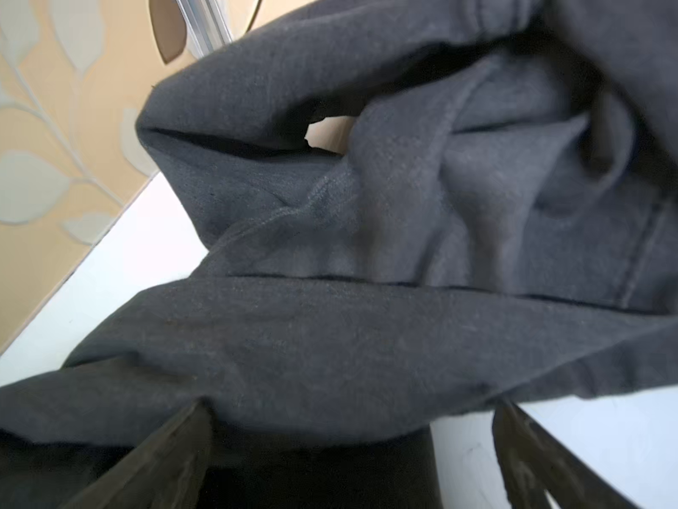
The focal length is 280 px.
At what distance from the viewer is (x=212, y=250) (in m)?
0.136

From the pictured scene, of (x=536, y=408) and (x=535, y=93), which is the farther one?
(x=536, y=408)

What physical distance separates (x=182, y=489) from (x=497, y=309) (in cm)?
10.9

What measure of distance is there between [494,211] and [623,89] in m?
0.042

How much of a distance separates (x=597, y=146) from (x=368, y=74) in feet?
0.243

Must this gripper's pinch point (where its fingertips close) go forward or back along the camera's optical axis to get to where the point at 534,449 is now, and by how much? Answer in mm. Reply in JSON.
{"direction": "back", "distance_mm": 23}

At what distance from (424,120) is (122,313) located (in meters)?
0.150

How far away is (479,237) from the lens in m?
0.100

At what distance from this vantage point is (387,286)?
0.110 metres

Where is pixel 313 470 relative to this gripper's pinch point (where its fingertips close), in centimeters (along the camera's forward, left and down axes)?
(2.0, 1.4, 2.9)

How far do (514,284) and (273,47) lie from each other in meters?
0.114

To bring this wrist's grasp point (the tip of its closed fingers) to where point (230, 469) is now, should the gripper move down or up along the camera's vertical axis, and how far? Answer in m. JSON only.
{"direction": "down", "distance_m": 0.031}

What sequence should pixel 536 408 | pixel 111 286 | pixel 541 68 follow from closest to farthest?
pixel 541 68 < pixel 536 408 < pixel 111 286

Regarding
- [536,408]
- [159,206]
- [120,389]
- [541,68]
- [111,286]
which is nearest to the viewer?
[541,68]

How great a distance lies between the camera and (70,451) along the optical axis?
0.338 ft

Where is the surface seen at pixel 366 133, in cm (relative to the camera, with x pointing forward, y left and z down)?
(11.0, -1.1, -4.4)

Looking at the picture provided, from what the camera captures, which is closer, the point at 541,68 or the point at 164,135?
the point at 541,68

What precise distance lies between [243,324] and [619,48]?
13.6 cm

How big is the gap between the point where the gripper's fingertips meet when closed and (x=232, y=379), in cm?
4.2

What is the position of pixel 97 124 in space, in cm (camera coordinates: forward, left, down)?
(29.3, 23.7, -12.0)

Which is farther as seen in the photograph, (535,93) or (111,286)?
(111,286)

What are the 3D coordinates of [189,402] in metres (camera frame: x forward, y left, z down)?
(0.098, 0.050, 0.046)

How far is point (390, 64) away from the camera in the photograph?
3.43 inches

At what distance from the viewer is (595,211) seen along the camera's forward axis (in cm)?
9.4

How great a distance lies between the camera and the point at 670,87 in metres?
0.069

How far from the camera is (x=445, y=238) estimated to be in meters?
0.105

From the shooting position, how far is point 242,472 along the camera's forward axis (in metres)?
0.118
